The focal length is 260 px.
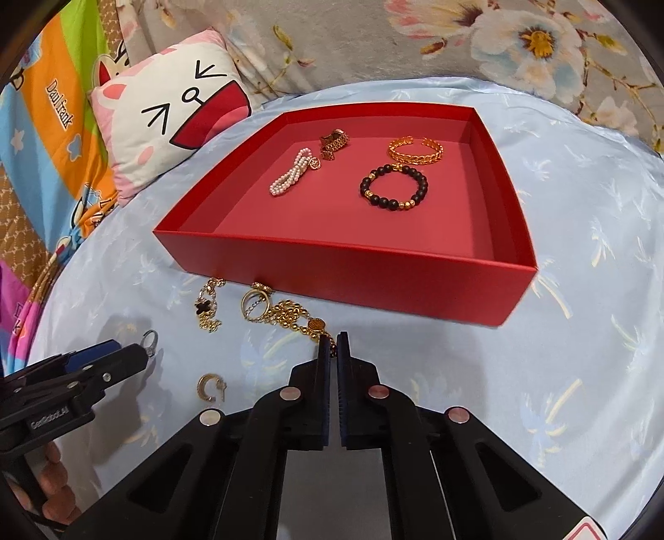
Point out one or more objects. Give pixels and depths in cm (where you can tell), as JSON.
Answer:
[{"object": "gold cuff", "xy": [416, 150], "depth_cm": 24.6}, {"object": "red box", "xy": [356, 278], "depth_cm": 12.5}, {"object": "clover bracelet", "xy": [206, 310]}, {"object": "gold watch-link ring", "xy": [333, 143]}, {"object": "gold earring", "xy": [209, 387], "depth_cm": 13.2}, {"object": "colourful cartoon blanket", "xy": [45, 137]}]

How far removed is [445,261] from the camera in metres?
0.096

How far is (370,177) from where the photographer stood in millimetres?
219

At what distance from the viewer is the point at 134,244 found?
262 millimetres

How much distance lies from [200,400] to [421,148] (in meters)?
0.305

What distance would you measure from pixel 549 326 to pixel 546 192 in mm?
150

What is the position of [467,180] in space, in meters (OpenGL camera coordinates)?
(0.124, 0.091, -0.202)

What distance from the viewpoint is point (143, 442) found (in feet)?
0.363

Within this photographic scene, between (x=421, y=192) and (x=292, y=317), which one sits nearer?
(x=292, y=317)

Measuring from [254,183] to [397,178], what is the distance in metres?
0.155

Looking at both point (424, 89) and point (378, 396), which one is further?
point (424, 89)

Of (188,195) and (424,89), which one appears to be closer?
(188,195)

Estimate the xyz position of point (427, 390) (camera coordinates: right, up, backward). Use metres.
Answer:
(0.046, -0.054, -0.112)

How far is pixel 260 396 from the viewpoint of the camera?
0.125 meters

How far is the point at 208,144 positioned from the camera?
416 millimetres

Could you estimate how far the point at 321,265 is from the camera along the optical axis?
12.5 centimetres

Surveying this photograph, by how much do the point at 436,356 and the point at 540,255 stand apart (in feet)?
0.372

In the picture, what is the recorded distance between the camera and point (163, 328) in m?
0.166
